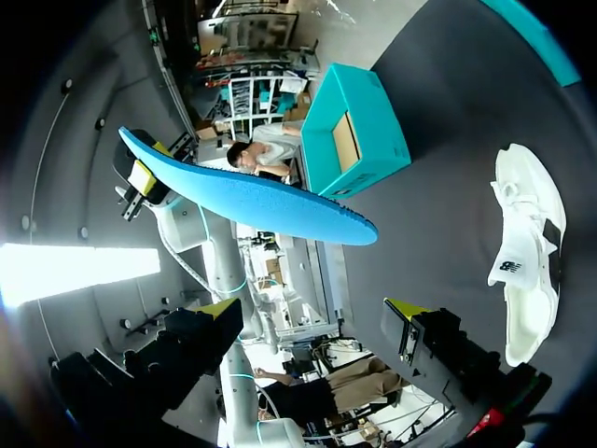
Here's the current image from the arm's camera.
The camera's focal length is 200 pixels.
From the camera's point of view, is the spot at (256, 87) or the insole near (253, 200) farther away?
the spot at (256, 87)
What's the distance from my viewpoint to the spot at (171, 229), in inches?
around 12.4 in
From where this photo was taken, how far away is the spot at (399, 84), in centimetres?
around 34.6 cm
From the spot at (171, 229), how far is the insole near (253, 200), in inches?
around 12.5 in
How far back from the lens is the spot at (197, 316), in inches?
around 2.9 in
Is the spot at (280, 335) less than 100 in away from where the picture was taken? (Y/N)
Y
